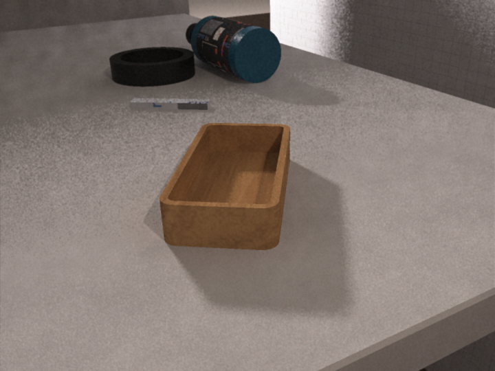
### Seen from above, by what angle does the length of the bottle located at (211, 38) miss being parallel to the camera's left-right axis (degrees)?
60

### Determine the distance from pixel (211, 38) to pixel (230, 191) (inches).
12.6

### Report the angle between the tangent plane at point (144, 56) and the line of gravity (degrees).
0

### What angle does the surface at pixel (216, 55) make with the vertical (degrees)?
8

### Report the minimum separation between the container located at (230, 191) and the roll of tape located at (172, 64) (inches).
8.5

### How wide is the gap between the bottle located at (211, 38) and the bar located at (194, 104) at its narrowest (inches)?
2.8

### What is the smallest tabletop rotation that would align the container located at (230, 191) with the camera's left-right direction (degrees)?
83

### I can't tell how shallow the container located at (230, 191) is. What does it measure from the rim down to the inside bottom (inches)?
0.8

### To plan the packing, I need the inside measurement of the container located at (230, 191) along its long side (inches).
4.7

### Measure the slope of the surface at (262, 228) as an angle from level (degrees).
90

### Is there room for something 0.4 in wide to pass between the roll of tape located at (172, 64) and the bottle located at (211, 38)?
No

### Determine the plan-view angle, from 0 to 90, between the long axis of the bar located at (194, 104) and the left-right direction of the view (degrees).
8

